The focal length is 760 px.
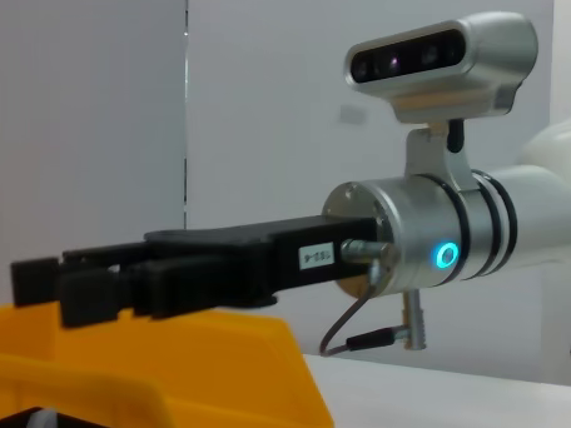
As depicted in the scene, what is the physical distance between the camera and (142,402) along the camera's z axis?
361 millimetres

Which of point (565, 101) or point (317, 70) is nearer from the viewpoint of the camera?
point (317, 70)

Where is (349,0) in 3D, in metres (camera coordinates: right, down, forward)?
(0.070, -0.234, 0.827)

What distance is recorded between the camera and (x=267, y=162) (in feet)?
2.86

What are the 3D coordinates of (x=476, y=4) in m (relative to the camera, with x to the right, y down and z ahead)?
(0.200, -0.220, 0.795)

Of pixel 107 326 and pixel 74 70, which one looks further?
pixel 74 70

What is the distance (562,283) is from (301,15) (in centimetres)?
199.2

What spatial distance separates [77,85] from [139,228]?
0.18 m

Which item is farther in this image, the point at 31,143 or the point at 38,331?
the point at 31,143

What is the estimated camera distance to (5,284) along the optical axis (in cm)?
61.6

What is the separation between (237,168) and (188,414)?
16.63 inches

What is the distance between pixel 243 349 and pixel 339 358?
14.39 inches

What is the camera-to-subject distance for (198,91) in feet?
2.90

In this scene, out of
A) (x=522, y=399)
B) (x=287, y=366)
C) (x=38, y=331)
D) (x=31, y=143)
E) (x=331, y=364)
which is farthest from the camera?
(x=331, y=364)

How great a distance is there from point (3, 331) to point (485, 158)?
514 mm

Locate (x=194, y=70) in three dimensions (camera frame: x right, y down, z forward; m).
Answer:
(-0.105, -0.167, 0.883)

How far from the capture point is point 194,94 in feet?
2.91

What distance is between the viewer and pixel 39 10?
63.7 centimetres

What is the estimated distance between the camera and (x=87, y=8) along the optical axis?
2.288ft

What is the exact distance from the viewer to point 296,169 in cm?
86.3

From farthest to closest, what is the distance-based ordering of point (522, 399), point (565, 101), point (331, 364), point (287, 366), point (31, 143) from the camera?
point (565, 101)
point (331, 364)
point (522, 399)
point (31, 143)
point (287, 366)

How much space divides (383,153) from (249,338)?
0.40m

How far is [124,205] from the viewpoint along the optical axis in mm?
777
